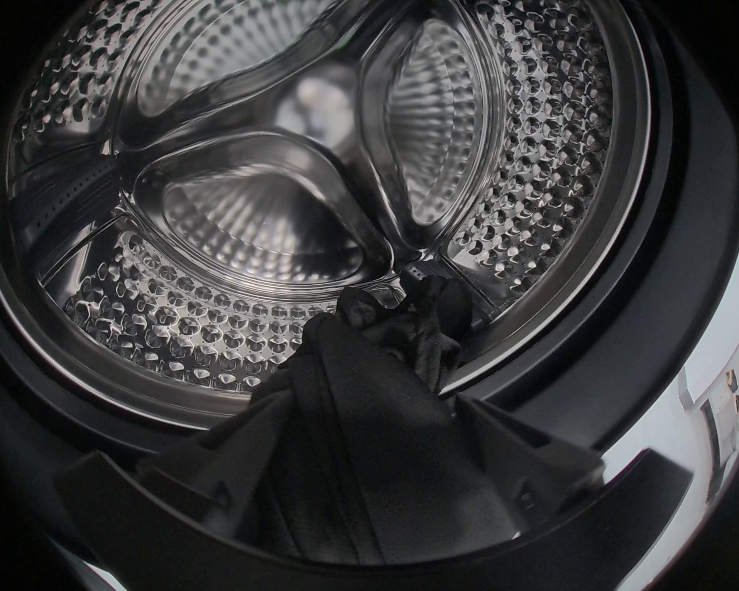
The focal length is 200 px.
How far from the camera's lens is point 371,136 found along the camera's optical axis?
0.188m

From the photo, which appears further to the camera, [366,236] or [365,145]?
[366,236]

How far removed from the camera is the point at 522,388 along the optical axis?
88 mm

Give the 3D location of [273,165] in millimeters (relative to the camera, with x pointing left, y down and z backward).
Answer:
(108, -145, -187)

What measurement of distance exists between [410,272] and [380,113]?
0.207 m

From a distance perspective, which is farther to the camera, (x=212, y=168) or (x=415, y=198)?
(x=415, y=198)

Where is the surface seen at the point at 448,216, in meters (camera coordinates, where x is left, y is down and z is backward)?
(-0.128, -0.127, -0.298)

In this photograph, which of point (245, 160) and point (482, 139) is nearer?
point (245, 160)

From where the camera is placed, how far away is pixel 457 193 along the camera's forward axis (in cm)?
27.9

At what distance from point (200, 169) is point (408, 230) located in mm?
287

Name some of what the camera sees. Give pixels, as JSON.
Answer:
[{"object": "drum", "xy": [255, 216]}]

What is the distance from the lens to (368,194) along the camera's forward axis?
237 mm

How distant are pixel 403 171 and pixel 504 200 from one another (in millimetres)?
149

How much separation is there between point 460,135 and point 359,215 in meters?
0.191

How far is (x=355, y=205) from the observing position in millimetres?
244

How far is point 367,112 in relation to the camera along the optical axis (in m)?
0.167

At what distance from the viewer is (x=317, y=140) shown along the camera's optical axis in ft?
0.592

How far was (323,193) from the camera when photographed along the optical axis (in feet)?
0.741
